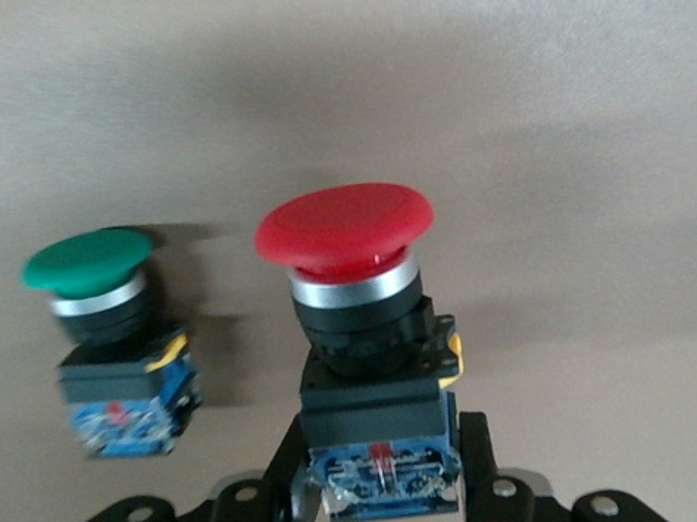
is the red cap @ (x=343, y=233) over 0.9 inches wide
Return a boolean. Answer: True
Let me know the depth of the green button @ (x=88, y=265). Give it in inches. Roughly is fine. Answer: 7 inches.
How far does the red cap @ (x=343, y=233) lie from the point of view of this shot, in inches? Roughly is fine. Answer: 5 inches.
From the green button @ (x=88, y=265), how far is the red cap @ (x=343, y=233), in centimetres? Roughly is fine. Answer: 11 centimetres.
